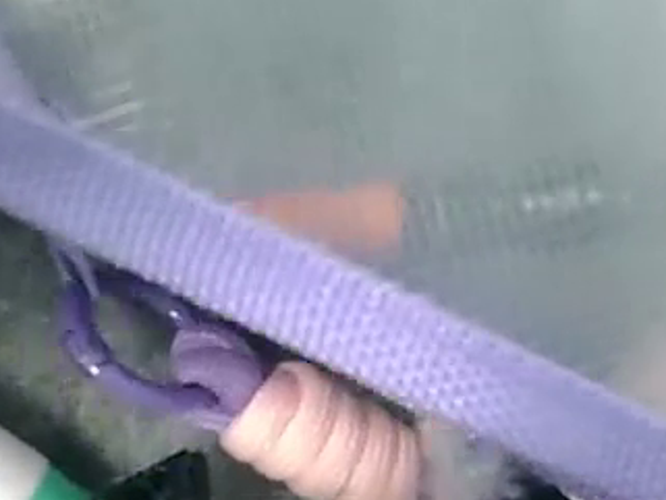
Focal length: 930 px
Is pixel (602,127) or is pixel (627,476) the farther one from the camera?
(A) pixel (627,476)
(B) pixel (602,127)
B
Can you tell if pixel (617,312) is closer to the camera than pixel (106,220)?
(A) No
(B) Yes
A
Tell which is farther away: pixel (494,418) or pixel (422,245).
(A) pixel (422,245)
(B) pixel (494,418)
A
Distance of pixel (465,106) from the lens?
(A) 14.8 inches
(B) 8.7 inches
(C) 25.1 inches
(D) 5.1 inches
D
